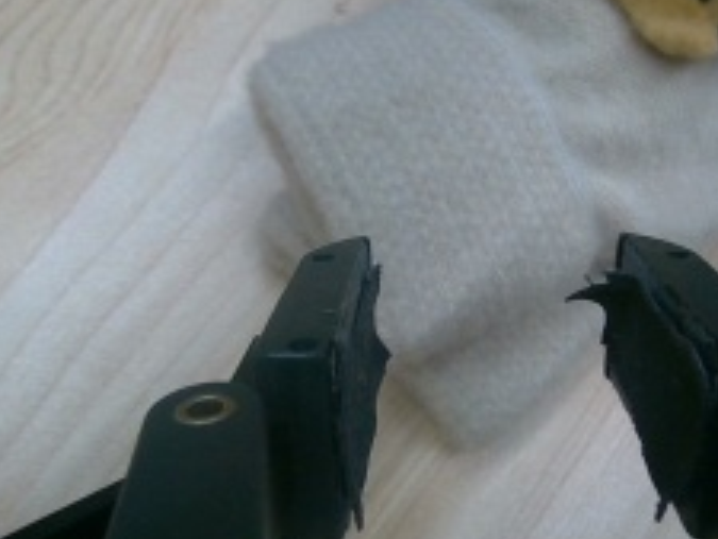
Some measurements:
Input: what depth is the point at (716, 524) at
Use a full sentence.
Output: In this image, the depth of the point at (716, 524) is roughly 76 millimetres.
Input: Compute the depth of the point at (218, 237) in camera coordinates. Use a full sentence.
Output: In this image, the depth of the point at (218, 237) is roughly 174 millimetres.
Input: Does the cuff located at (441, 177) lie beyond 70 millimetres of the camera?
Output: Yep
